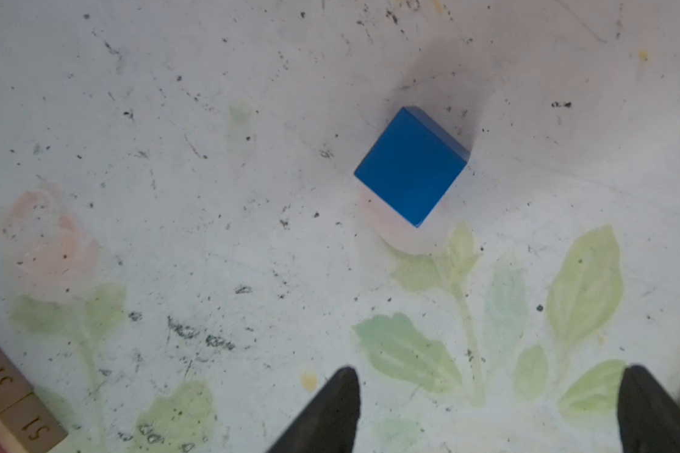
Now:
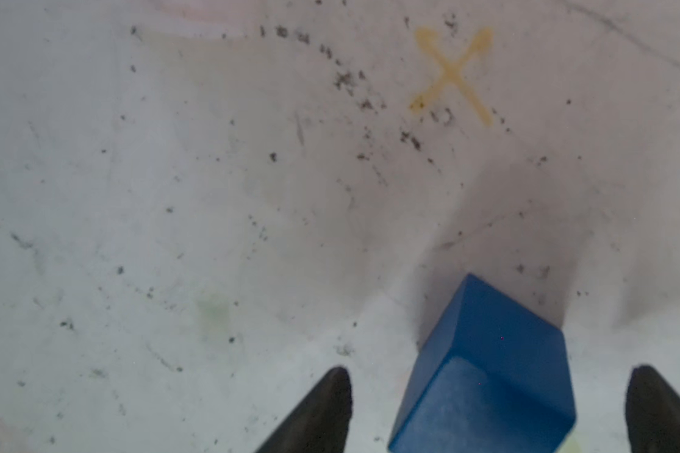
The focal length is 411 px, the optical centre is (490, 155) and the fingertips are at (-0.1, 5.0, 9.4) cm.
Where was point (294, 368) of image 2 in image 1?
[289, 164]
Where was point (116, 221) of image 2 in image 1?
[184, 42]
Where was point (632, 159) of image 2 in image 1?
[521, 47]
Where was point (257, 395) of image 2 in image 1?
[258, 182]
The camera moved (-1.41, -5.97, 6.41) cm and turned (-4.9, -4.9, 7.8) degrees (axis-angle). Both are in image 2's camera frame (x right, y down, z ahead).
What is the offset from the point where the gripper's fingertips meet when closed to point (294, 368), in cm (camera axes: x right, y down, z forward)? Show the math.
In image 1: (289, 164)
Lens distortion: small
With the camera's turn undone = (289, 164) rotated by (4.9, 4.9, -7.8) degrees = (332, 153)
Shift in y = 153 - 368 = -215 px
Pixels from centre = 153 - 155 = -2 px
Depth = (focal length × move down - pixels from centre × move ahead) / shift = (411 × (-5.97) - (-2) × 6.41) / (-215) = (-2453.67 - (-12.82)) / (-215) = -2440.85 / (-215) = 11.4 cm
Right of the camera ≈ -5.4 cm
Down from the camera ≈ 5.4 cm
Offset = (right, down, depth) - fingertips = (-5.4, 5.4, 11.4) - (-0.1, 5.0, 9.4) = (-5.3, 0.4, 2.0) cm
Would the fingertips close on that exact spot? no
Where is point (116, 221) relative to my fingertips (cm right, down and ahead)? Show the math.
In image 1: (184, 42)
Lens distortion: small, but non-square pixels can throw off triangulation
Depth by eye ≈ 11.5 cm
Right of the camera ≈ -10.5 cm
Down from the camera ≈ 1.7 cm
Offset = (right, down, depth) - fingertips = (-10.5, 1.7, 11.5) - (-0.1, 5.0, 9.4) = (-10.4, -3.3, 2.1) cm
Would the fingertips close on that exact spot? no
